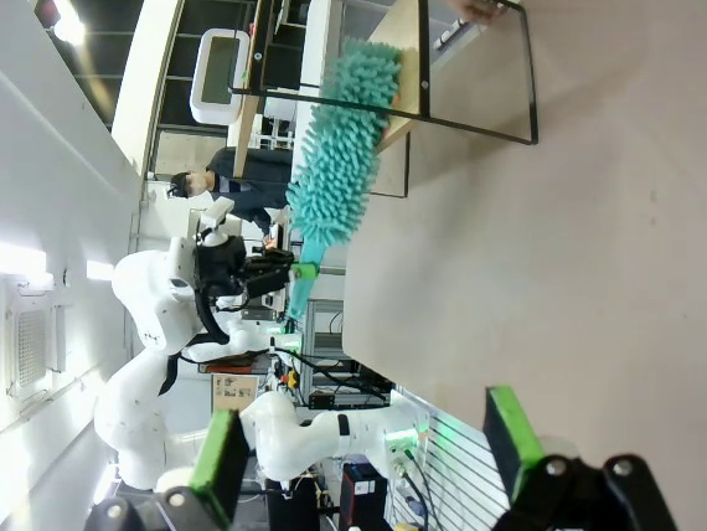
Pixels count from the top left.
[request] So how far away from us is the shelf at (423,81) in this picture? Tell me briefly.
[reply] The shelf at (423,81) is at a depth of 448 millimetres.
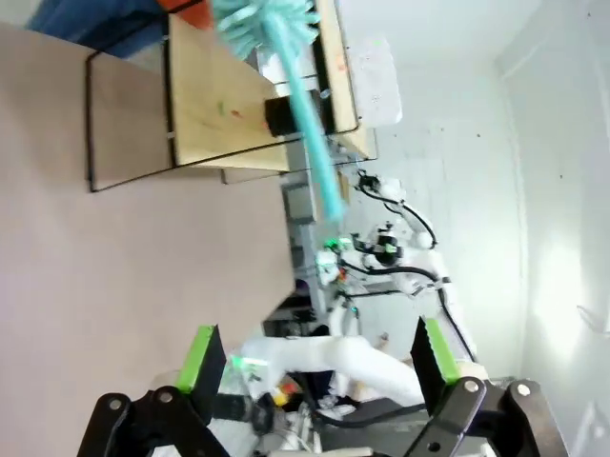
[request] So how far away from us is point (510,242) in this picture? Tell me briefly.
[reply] Point (510,242) is at a depth of 3396 millimetres.
